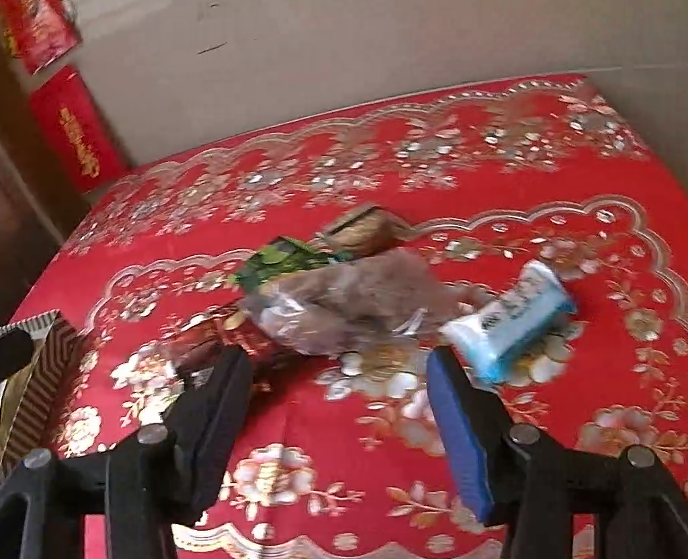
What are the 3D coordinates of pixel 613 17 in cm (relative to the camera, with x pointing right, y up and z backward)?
(39.8, 36.9, -41.5)

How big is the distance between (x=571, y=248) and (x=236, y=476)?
0.946 ft

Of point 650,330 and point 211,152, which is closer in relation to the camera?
point 650,330

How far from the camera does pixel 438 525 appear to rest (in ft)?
0.613

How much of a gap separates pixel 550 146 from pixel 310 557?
1.365 feet

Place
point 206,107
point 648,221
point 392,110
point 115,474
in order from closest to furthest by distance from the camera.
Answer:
point 115,474, point 648,221, point 392,110, point 206,107

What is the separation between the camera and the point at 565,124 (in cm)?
39.6

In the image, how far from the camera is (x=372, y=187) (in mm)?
417

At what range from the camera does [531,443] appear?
73 millimetres

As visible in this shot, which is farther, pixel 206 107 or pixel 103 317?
pixel 206 107

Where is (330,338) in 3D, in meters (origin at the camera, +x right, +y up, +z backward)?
(-0.008, -0.037, -0.254)

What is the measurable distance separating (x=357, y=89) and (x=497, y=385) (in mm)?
493

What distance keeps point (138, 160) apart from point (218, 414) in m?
0.770

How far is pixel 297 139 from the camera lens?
1.832ft

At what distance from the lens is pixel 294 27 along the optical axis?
51.5 centimetres

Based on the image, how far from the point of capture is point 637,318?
222 mm

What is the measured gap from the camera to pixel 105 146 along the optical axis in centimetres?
68.1

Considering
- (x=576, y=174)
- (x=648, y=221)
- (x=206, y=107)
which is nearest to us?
(x=648, y=221)

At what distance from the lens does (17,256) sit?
660mm

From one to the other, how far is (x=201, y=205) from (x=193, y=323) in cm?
20.7

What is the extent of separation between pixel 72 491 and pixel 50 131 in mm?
896

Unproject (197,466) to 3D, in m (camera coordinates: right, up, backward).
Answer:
(-0.029, -0.037, -0.072)

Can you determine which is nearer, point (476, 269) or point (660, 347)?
point (660, 347)
